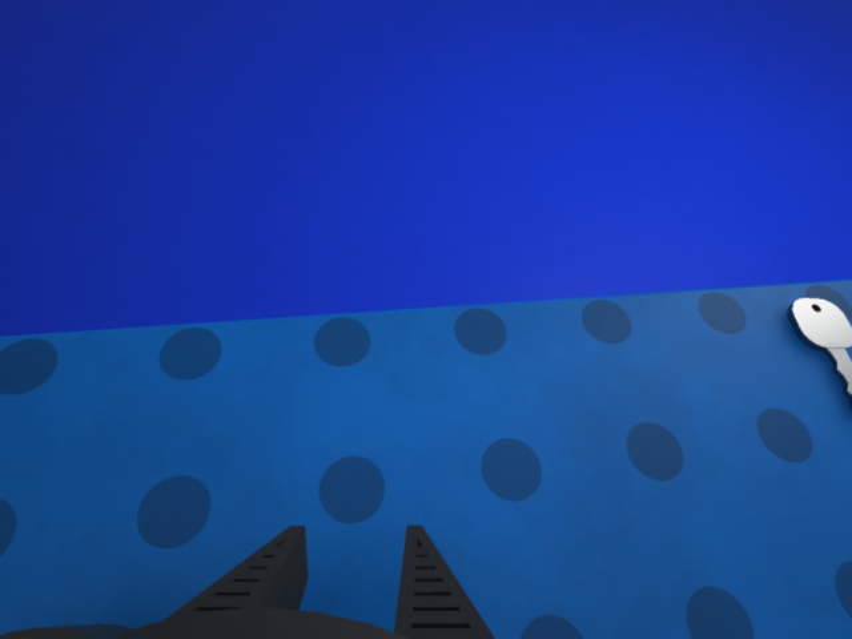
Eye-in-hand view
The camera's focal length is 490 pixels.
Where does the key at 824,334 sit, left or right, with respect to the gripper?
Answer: right
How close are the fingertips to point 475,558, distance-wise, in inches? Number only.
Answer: 1.5
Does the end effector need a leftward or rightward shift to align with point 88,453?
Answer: left
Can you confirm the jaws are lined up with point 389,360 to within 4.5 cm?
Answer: Yep.
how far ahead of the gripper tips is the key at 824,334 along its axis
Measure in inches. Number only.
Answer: 3.2
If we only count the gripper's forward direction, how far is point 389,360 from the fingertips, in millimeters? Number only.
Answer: 56
